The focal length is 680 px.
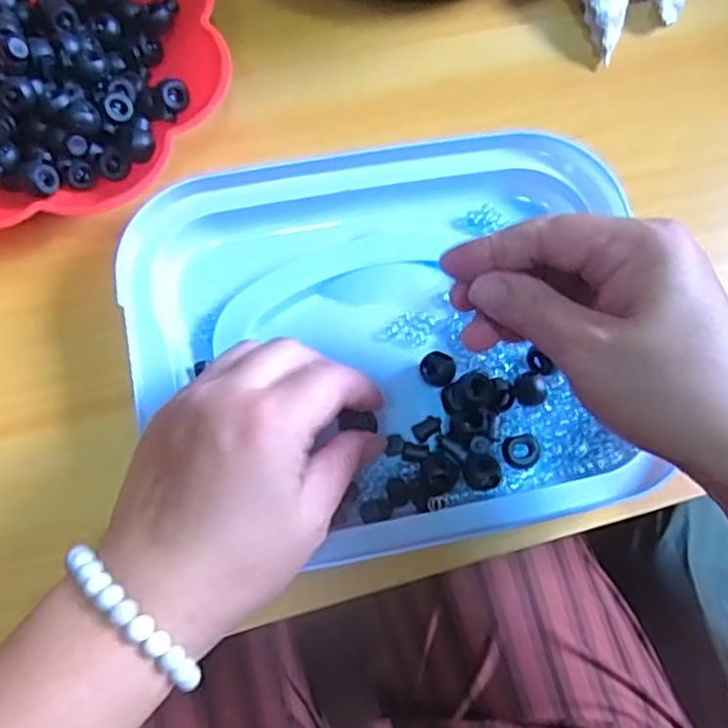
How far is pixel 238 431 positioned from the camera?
24.1 cm

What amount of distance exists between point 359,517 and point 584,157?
227 millimetres

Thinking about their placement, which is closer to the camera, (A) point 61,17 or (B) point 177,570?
(B) point 177,570

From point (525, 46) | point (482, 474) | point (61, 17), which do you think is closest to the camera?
point (482, 474)

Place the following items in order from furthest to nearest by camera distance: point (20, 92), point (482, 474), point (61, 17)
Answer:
1. point (61, 17)
2. point (20, 92)
3. point (482, 474)

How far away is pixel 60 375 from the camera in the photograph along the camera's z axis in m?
0.34

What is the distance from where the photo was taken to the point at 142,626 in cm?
22.2

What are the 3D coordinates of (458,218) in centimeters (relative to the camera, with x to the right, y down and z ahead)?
(5.3, -8.2, 38.7)

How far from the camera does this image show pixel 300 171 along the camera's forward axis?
1.226 ft

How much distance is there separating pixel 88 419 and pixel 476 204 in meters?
0.24

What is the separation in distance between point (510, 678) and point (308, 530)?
196 mm

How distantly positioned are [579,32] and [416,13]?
10.8 cm

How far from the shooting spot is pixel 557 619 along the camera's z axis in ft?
1.28

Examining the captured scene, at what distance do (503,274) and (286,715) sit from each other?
0.981 ft

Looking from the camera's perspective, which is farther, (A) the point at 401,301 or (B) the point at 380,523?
(A) the point at 401,301

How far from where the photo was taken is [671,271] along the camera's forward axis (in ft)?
0.77

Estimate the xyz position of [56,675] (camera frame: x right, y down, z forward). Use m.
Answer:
(-0.096, 0.097, 0.213)

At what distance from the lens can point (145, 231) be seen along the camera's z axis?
0.34 m

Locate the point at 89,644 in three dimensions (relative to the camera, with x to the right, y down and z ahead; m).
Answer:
(-0.088, 0.090, 0.219)

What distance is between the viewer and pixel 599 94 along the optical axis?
0.44m

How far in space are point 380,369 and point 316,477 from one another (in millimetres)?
95

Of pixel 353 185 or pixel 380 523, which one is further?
pixel 353 185

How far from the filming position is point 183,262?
0.35 m
